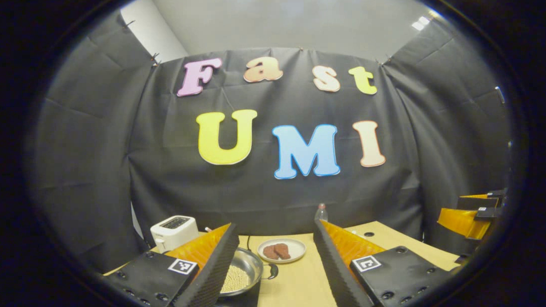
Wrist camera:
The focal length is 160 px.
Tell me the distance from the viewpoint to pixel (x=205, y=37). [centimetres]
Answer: 172.6cm.
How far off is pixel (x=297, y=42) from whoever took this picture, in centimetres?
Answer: 189.7cm.
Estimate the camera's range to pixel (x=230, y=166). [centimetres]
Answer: 83.8cm.
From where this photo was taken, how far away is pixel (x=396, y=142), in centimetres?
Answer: 87.0cm.
